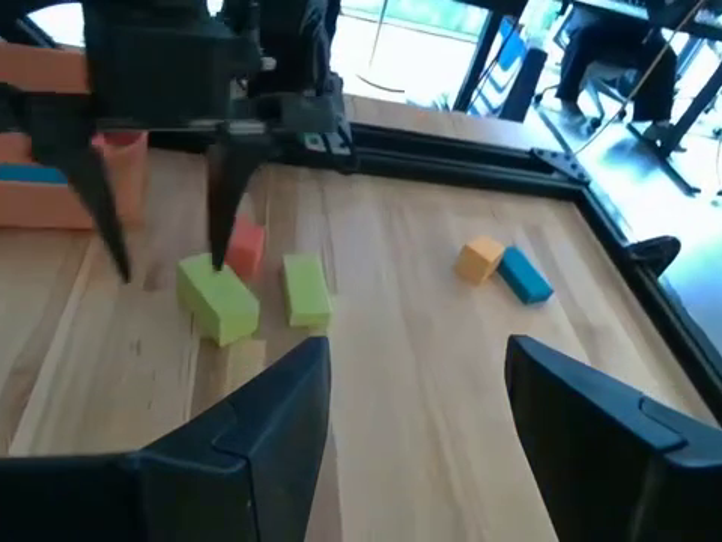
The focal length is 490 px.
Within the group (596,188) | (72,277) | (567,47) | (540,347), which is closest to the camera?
(540,347)

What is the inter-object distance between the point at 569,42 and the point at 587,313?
2.81 m

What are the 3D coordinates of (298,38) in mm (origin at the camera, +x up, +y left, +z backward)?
(193, 52, -409)

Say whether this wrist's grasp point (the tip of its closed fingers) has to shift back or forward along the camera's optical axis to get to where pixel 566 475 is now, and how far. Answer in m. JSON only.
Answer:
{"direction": "back", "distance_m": 0.031}

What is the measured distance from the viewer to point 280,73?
1.406ft

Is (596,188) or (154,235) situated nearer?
(154,235)

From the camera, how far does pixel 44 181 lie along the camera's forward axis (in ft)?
1.22

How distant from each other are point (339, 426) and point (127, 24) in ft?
0.80

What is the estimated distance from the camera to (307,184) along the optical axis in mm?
489

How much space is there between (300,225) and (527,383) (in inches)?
14.50

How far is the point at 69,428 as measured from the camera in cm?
27.8

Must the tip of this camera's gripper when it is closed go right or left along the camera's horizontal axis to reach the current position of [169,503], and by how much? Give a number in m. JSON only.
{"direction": "left", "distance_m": 0.031}

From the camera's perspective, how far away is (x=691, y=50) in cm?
277.8

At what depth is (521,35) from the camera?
2391 mm

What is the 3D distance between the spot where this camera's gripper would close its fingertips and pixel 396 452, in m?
0.22

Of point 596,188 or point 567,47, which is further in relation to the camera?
point 567,47

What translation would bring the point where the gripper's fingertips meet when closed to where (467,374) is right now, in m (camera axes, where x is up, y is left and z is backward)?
(-0.059, -0.066, -0.260)

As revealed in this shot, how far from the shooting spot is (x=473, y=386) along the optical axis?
0.36 m

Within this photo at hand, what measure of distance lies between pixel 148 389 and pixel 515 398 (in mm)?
266

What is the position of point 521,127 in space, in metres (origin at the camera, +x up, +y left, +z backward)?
(0.205, -0.229, -0.690)

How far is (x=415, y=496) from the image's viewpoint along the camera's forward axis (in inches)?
11.57

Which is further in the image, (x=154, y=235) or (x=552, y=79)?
(x=552, y=79)

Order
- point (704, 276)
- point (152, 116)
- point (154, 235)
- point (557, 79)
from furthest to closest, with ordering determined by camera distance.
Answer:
point (557, 79) > point (704, 276) > point (154, 235) > point (152, 116)

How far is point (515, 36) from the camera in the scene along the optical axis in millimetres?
2399

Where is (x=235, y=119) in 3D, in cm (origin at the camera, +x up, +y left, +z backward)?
(7.8, 6.4, -25.4)

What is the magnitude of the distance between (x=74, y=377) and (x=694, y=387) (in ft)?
1.57

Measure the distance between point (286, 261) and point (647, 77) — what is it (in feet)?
9.66
